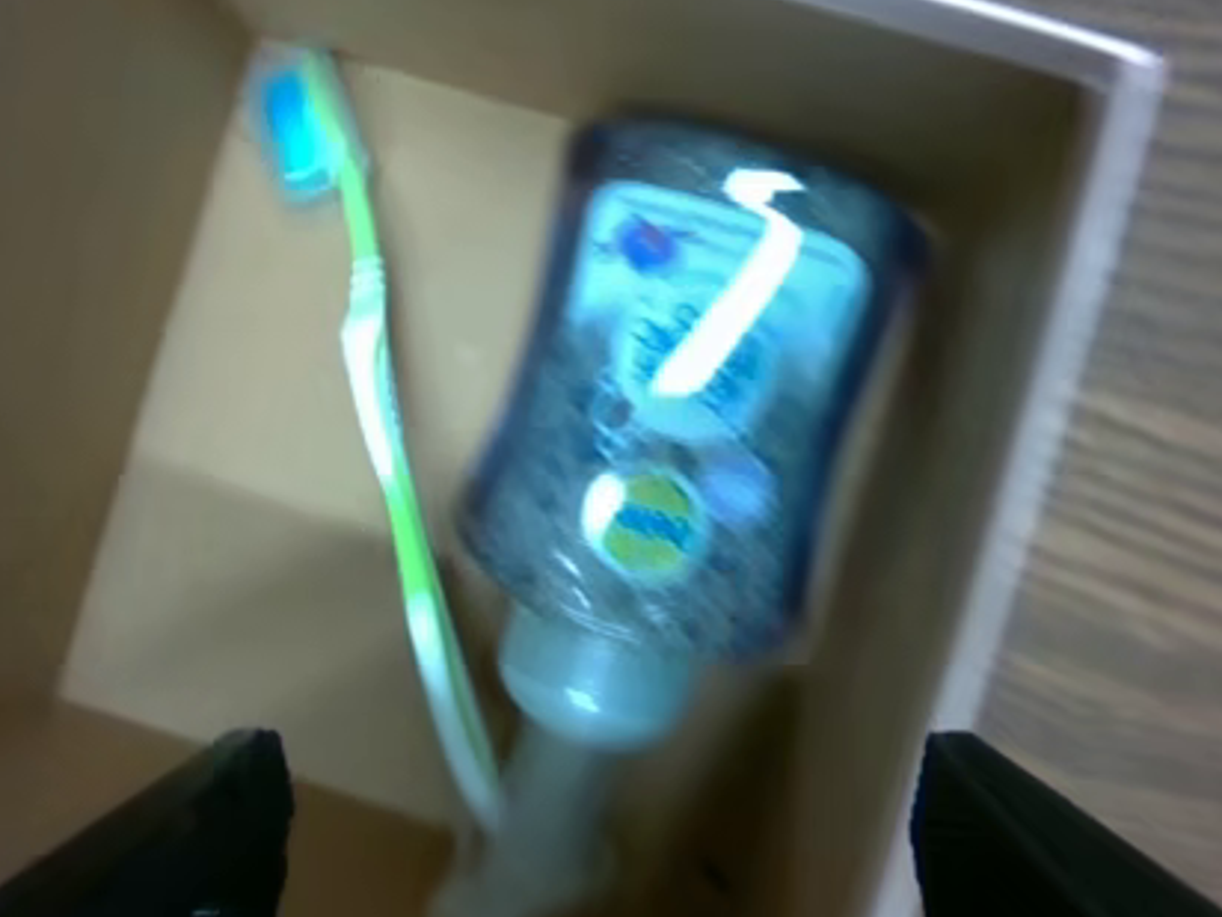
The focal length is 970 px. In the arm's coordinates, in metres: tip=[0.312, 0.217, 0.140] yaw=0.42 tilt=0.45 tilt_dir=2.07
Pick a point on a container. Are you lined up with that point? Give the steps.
Container: pixel (63, 577)
Going straight down, the gripper lands at: (605, 614)
Error right in the picture ≈ -0.137 m
Error up in the picture ≈ 0.001 m
Picture right, in the arm's axes = (cos(yaw), sin(yaw)) = (cos(0.42), sin(0.42)) = (0.913, 0.408)
Picture up, in the arm's axes = (-sin(yaw), cos(yaw)) = (-0.408, 0.913)
Move = error right × picture right + error up × picture up = -0.137 × (0.913, 0.408) + 0.001 × (-0.408, 0.913) = (-0.125, -0.055) m
Goal = tip + move = (0.312, 0.217) + (-0.125, -0.055) = (0.187, 0.162) m
Distance to move = √((-0.125)² + (-0.055)²) = 0.137 m
Lined up (within 0.02 m)? 0.137 ≥ 0.02, so no
